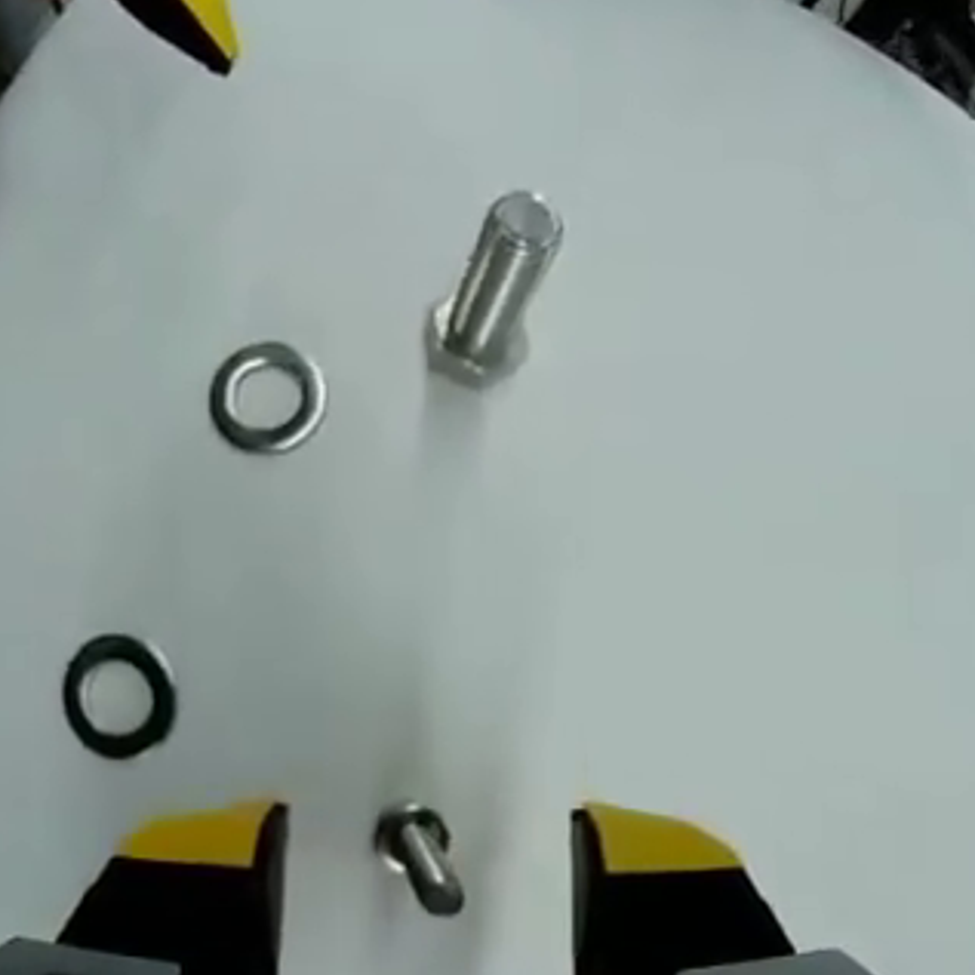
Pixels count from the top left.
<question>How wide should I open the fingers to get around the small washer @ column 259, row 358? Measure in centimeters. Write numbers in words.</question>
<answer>three centimetres</answer>
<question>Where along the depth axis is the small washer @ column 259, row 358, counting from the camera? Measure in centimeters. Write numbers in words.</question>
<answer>nineteen centimetres</answer>
